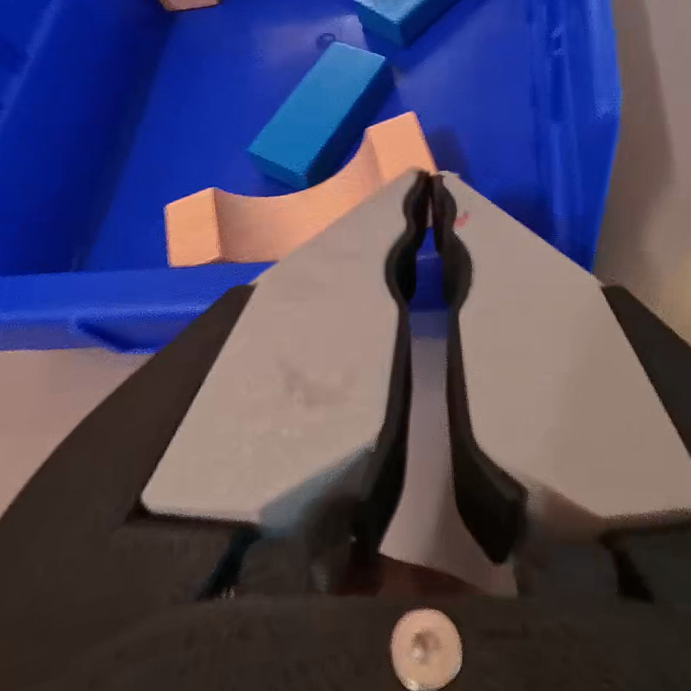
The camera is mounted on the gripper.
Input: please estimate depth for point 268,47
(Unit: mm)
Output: That's 267mm.
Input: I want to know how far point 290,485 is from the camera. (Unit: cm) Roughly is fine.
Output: It's 7cm away.
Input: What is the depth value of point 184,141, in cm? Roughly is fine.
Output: Maybe 26cm.
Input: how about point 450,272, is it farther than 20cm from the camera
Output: No.
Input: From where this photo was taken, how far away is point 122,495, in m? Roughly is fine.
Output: 0.07m from the camera.
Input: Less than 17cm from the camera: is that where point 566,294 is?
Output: Yes.
